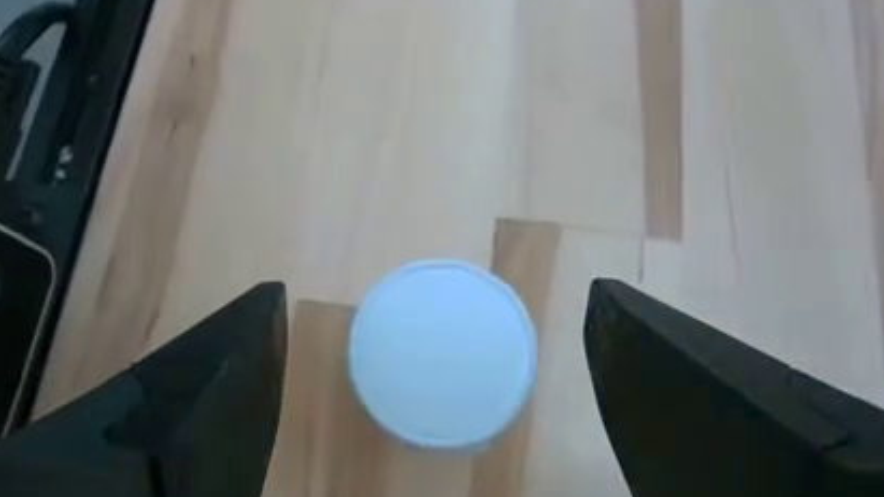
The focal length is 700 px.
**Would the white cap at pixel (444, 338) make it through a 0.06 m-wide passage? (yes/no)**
yes

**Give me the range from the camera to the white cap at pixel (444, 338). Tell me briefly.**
Around 0.095 m.

